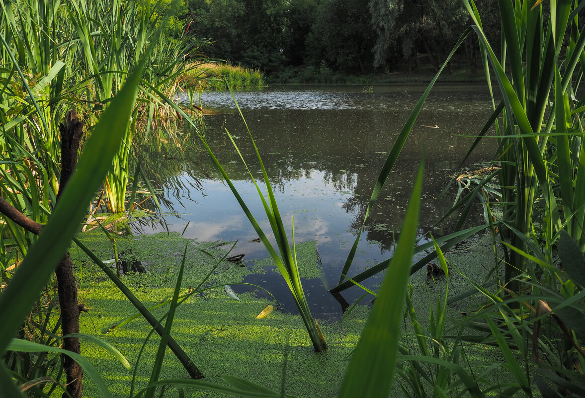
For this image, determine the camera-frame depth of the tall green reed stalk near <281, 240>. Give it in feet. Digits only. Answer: 6.1
